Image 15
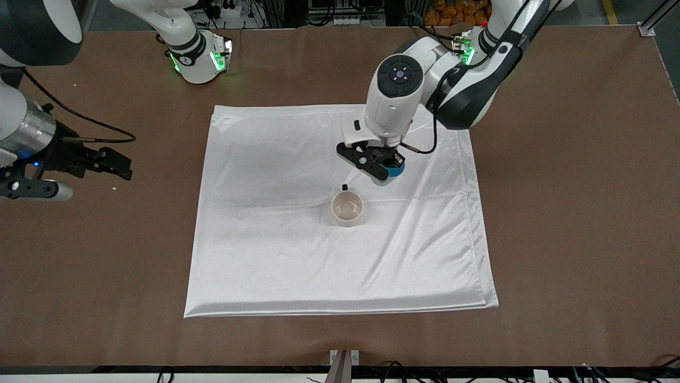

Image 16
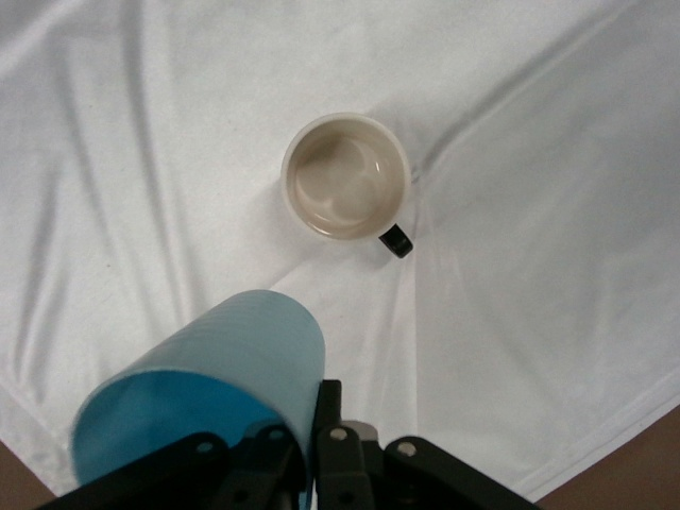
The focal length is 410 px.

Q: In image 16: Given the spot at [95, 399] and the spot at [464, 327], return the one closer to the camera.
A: The spot at [95, 399]
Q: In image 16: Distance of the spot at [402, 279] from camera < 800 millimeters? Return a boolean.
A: True
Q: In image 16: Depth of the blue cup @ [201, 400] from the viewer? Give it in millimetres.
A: 176 millimeters
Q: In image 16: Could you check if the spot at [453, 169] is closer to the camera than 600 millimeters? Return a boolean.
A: True
